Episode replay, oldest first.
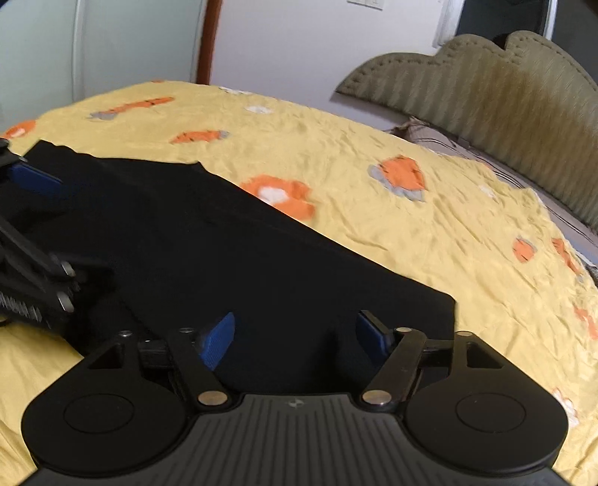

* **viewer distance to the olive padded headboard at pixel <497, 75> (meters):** 0.83
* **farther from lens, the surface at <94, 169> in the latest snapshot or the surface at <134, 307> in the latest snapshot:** surface at <94, 169> in the latest snapshot
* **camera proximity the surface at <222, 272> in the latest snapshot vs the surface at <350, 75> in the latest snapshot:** surface at <222, 272> in the latest snapshot
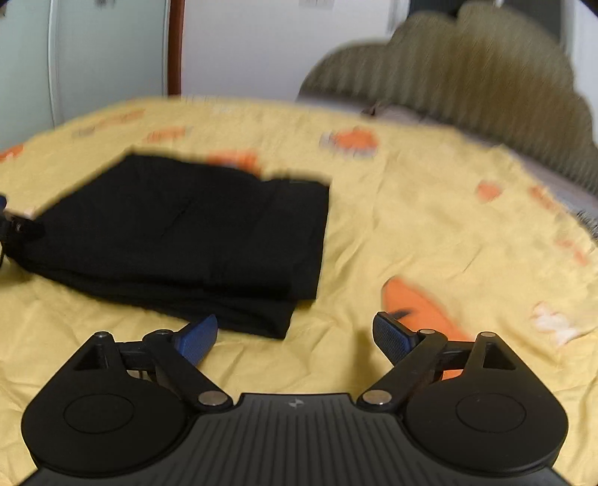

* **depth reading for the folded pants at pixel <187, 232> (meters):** 0.19
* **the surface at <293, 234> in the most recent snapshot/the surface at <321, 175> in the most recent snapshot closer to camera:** surface at <293, 234> in the most recent snapshot
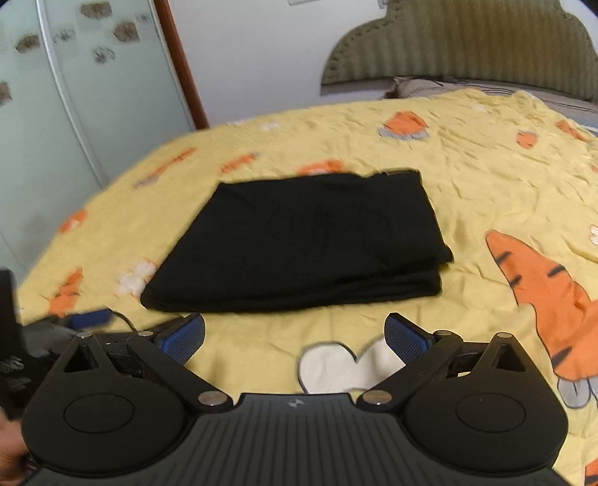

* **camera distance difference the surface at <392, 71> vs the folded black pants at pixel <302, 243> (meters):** 0.85
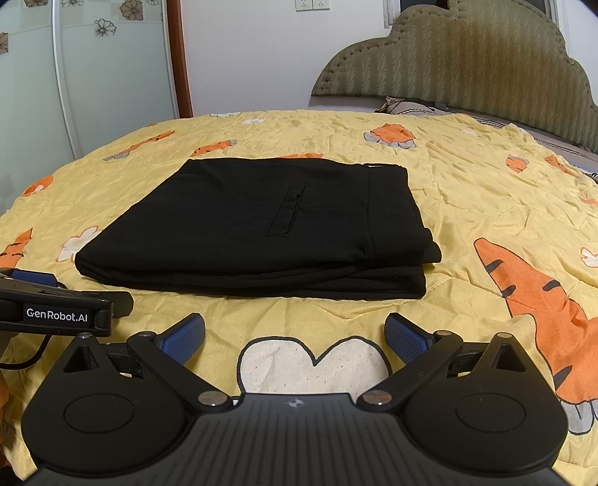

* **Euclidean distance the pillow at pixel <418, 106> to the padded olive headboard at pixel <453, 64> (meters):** 0.40
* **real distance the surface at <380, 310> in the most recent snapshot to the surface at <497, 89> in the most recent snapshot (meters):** 1.55
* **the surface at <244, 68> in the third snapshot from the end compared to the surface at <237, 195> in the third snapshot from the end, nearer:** surface at <237, 195> in the third snapshot from the end
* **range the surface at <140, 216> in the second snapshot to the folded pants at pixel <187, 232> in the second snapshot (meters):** 0.05
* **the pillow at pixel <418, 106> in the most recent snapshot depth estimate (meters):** 0.98
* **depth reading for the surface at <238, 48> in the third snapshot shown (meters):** 1.19
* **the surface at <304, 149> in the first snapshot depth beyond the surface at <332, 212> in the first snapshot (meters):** 0.13
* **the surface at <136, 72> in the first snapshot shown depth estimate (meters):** 0.85
